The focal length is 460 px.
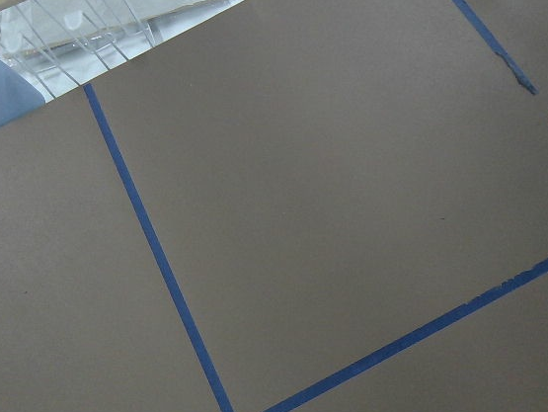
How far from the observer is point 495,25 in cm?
47.9

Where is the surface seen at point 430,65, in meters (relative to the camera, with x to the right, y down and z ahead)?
(0.161, -0.145, 0.475)

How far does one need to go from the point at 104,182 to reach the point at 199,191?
10.5 centimetres

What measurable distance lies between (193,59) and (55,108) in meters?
0.164

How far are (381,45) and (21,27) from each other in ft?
1.534

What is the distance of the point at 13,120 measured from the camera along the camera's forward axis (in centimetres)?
53.0

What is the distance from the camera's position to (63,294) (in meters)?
0.456

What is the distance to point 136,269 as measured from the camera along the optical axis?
1.490 feet

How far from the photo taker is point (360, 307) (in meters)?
0.420

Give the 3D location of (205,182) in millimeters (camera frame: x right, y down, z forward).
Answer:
(-70, -24, 471)

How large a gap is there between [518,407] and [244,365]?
0.774ft

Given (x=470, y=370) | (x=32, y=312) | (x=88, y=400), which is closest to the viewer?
(x=470, y=370)

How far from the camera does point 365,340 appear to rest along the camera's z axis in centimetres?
41.2

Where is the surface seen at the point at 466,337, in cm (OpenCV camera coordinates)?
(16.9, 11.5, 40.3)

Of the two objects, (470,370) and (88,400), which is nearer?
(470,370)

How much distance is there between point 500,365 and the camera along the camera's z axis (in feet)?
1.293

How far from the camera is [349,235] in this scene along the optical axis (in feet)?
1.440

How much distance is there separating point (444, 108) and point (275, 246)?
0.717 ft

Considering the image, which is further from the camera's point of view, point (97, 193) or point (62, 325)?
point (97, 193)

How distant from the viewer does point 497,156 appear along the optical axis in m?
0.442

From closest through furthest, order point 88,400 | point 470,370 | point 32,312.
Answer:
point 470,370
point 88,400
point 32,312

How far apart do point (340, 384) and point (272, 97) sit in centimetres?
29.1
